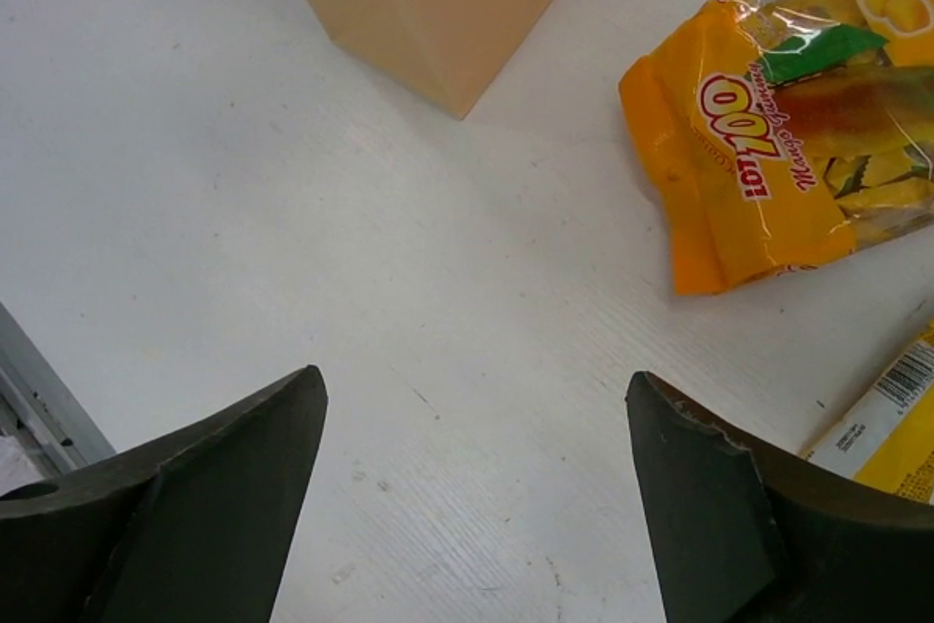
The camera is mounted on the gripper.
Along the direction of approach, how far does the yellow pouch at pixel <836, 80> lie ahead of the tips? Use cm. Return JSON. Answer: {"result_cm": 17.8}
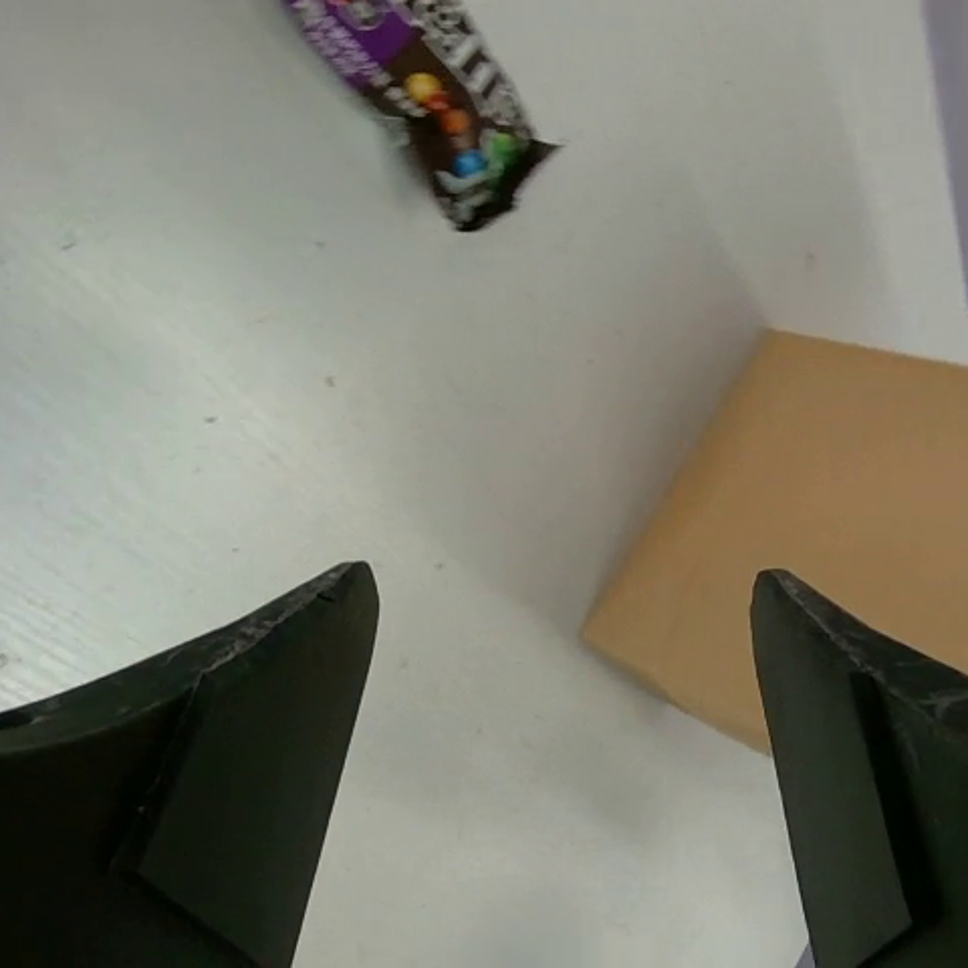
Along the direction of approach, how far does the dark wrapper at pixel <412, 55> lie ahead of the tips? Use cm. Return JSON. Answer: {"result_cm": 18.4}
